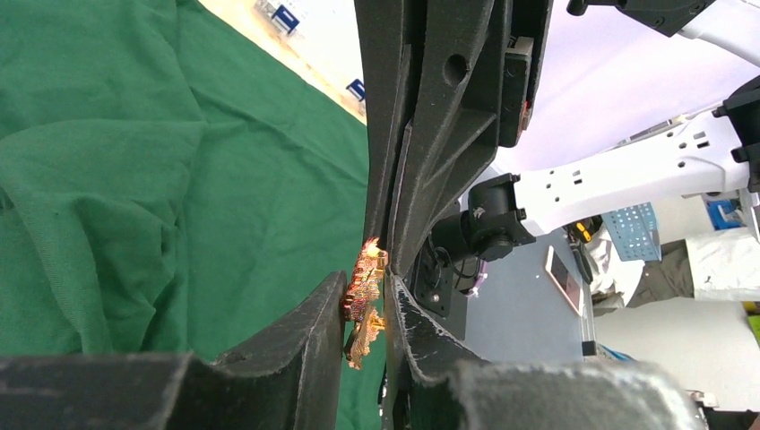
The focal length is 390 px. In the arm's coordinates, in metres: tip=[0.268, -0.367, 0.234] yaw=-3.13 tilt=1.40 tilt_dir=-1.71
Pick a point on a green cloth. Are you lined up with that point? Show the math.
Green cloth: pixel (183, 160)
Spot straight below the gripper: (185, 352)
Offset right in the image ≈ -0.052 m
Offset up in the image ≈ 0.111 m
Image right, in the arm's axes = (cos(yaw), sin(yaw)) = (cos(-3.13), sin(-3.13)) = (-1.000, -0.012)
Image up, in the arm's axes = (-sin(yaw), cos(yaw)) = (0.012, -1.000)
Move = offset right × image right + offset up × image up = -0.052 × (-1.000, -0.012) + 0.111 × (0.012, -1.000) = (0.053, -0.110) m
Goal = tip + move = (0.268, -0.367) + (0.053, -0.110) = (0.321, -0.477) m
Distance to move = √(0.053² + (-0.110)²) = 0.122 m
Lined up (within 0.02 m)? 0.122 ≥ 0.02, so no
